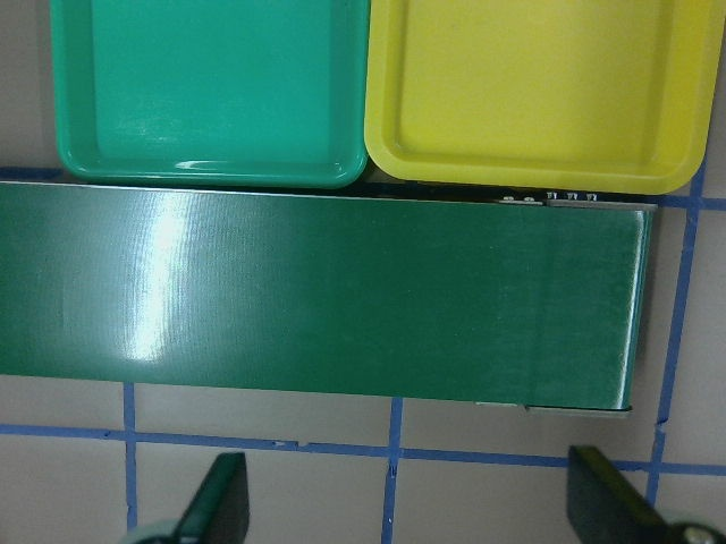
<question>Find the depth of the surface at 390,79. Reply in plain English.</question>
<answer>Roughly 419mm from the viewpoint.</answer>
<question>How far away from the viewer does the surface at 445,391 sit? Reply in plain English.</question>
<answer>About 402mm from the camera.</answer>
<question>Guess how far the surface at 432,42 is from the lens. Reply in plain English.</question>
<answer>Around 426mm.</answer>
<question>I need to know: is the surface at 339,201 over 680mm from the camera?</question>
<answer>No</answer>
<question>Let me know whether the surface at 407,50 is farther from the camera than 230mm.</question>
<answer>Yes</answer>
<question>The surface at 349,201 is how far from the camera? Reply in plain English.</question>
<answer>It's 383mm away.</answer>
